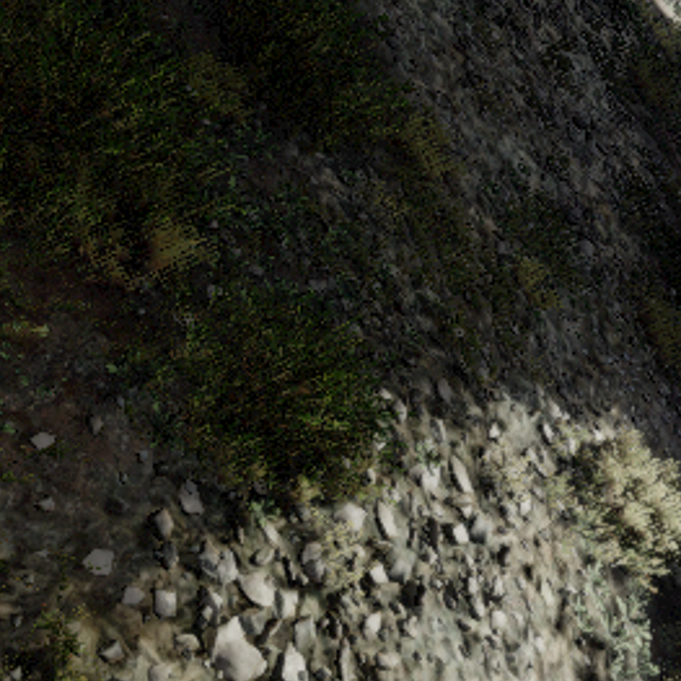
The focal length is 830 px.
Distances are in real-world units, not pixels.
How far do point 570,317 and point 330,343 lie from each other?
4.14 m

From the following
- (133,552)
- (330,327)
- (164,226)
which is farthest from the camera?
(330,327)

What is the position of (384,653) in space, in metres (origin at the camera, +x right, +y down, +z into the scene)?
(0.22, 1.83, 4.88)

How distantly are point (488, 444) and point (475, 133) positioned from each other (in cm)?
401

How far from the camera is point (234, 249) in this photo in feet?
18.2

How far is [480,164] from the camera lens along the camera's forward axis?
29.7 ft

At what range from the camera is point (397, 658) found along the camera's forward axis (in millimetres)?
4965

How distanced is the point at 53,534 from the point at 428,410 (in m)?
3.23

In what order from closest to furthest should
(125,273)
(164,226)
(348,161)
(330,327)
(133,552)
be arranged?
(133,552) → (125,273) → (164,226) → (330,327) → (348,161)

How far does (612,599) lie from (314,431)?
3527mm

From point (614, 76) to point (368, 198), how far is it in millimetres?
8362

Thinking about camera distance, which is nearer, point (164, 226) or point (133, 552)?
point (133, 552)

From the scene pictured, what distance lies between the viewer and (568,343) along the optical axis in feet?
28.1

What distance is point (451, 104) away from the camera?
366 inches

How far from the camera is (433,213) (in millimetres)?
7847

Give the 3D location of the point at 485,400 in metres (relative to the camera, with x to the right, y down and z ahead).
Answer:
(1.08, 0.49, 6.96)

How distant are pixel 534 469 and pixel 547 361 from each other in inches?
55.2

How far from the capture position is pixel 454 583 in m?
5.67

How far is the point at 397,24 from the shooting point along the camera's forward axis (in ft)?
30.3

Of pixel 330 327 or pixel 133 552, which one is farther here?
pixel 330 327

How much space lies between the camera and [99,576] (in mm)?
3866

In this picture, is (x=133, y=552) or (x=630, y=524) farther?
(x=630, y=524)

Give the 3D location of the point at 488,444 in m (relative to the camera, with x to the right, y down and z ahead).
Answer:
(1.07, 0.81, 6.70)
